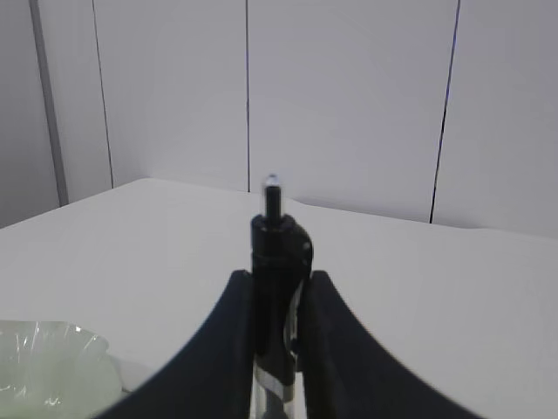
farther from camera (the point at [60, 334] vs the point at [54, 106]) ... The point at [54, 106]
spatial distance the point at [529, 199] to the black pen at [276, 254] ... 78.2 centimetres
the black pen at [276, 254] z distance from camera ... 10.3 centimetres
estimated 3D distance, the point at [134, 127] to the point at [441, 22] ... 72.2 centimetres
measured distance the point at [54, 106] to the point at [156, 51] ... 38.5 centimetres
point-to-point distance the point at [60, 334]–the point at [217, 367] ... 40.2 centimetres
measured depth of the point at [529, 199] ... 75.3 centimetres
the point at [217, 367] depth from viewpoint ... 7.2 centimetres
